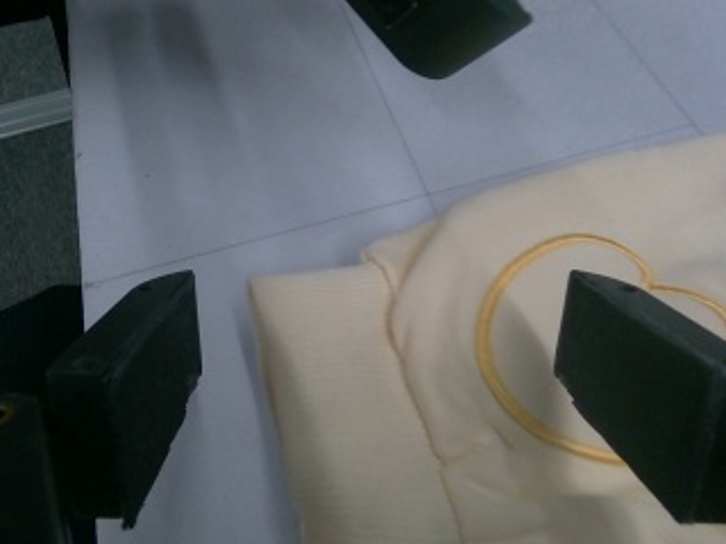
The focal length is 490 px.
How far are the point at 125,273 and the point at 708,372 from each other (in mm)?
139

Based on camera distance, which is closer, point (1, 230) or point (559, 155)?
point (559, 155)

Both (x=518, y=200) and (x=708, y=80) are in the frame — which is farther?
(x=708, y=80)

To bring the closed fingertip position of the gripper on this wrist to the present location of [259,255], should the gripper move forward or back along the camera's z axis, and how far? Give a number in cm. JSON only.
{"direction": "forward", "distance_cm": 3.3}

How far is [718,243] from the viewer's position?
13.4cm

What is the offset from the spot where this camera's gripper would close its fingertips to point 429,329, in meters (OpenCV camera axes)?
(0.014, 0.008, 0.008)

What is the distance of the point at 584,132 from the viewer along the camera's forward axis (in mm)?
167

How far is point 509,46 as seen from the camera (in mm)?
184

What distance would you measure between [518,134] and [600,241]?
2.00 inches

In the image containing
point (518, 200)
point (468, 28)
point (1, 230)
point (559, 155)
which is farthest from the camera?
point (1, 230)

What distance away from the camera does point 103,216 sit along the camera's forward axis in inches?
5.93

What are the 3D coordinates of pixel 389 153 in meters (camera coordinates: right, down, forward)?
(0.008, -0.039, 0.162)

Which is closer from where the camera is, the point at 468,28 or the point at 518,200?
the point at 468,28

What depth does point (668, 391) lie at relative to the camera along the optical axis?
7.2 cm

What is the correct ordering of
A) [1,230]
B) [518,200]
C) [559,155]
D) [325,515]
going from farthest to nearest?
[1,230], [559,155], [518,200], [325,515]

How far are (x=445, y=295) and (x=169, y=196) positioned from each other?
0.093m

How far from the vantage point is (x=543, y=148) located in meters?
0.164

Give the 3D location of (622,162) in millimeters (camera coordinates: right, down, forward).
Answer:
(77, -33, 150)

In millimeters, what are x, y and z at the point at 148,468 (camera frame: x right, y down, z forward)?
(-33, 30, 73)

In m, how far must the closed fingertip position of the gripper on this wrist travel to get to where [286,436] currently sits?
0.040

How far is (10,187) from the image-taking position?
0.931 m

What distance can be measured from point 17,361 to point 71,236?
2.584ft

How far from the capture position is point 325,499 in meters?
0.112

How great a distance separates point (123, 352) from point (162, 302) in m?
0.016

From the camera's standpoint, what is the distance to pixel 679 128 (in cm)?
16.8

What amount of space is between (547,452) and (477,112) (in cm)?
11.1

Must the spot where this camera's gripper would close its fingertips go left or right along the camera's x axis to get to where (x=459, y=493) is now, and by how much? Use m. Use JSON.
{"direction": "right", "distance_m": 0.020}
